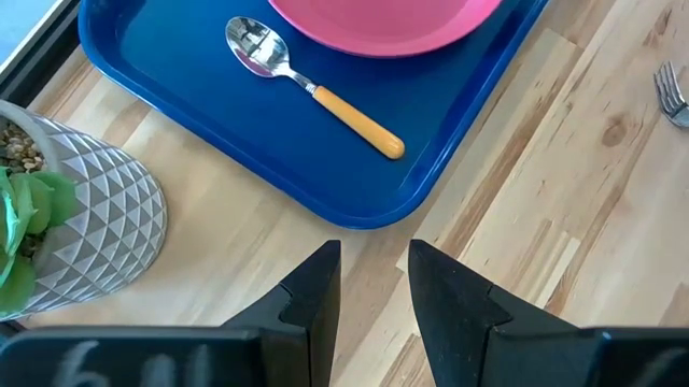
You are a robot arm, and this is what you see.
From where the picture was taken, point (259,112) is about 32.4 cm away.
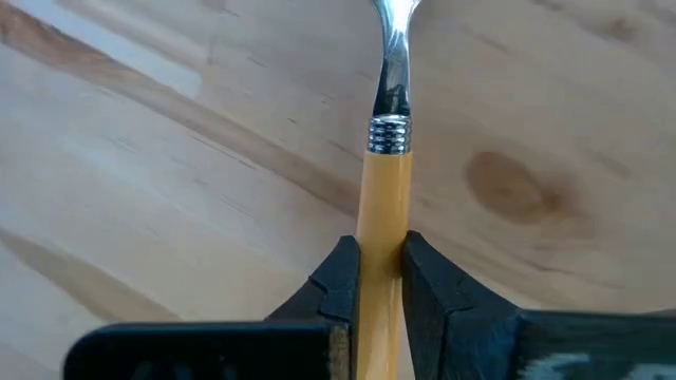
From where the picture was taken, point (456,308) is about 6.3 cm away.
